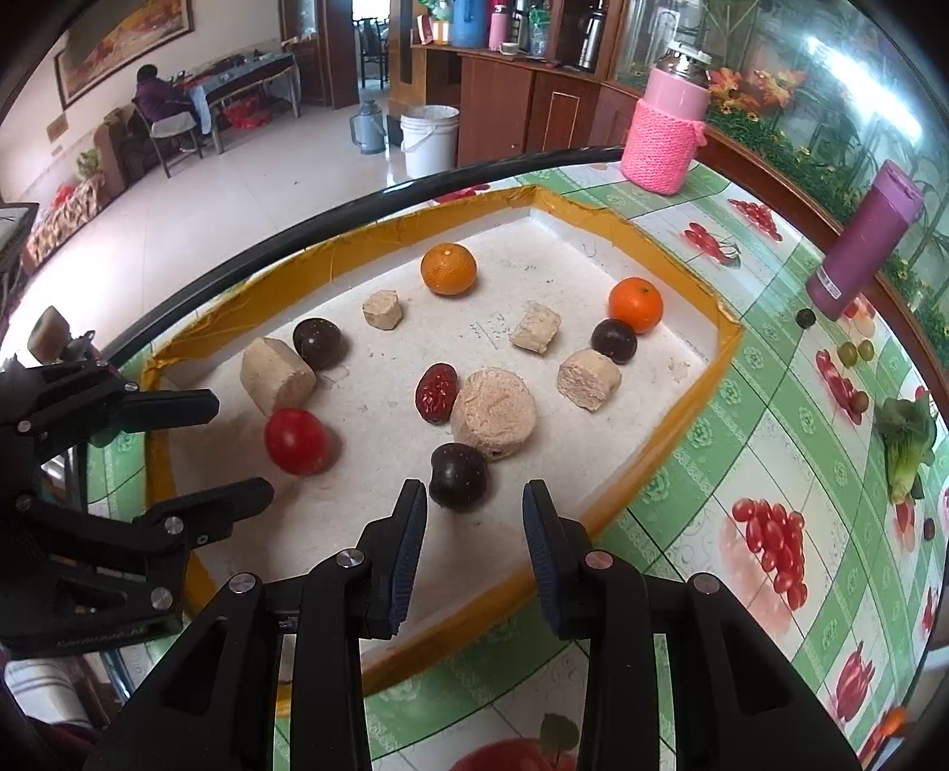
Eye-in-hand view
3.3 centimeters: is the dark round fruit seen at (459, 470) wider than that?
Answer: no
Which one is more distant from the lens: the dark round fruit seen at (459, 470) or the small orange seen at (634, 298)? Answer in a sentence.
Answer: Measured from the camera, the farther of the dark round fruit seen at (459, 470) and the small orange seen at (634, 298) is the small orange.
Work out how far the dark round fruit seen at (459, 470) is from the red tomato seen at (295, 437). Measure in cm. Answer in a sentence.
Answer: The segment joining the dark round fruit seen at (459, 470) and the red tomato seen at (295, 437) has a length of 7.0 centimeters.
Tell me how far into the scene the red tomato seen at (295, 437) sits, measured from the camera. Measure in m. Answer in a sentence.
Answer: The distance between the lens and the red tomato seen at (295, 437) is 0.139 meters.
